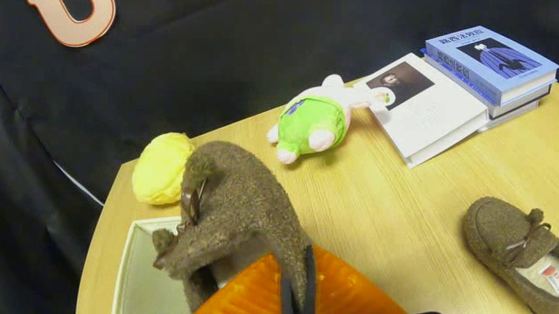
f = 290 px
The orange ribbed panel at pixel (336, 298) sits 9.8 centimetres from the camera.
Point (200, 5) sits 58.0 centimetres from the camera.
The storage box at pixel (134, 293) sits 25.3 centimetres from the camera.
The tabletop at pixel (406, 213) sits 37.3 centimetres from the camera.
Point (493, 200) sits 27.5 centimetres from the camera.
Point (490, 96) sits 37.7 centimetres from the camera.
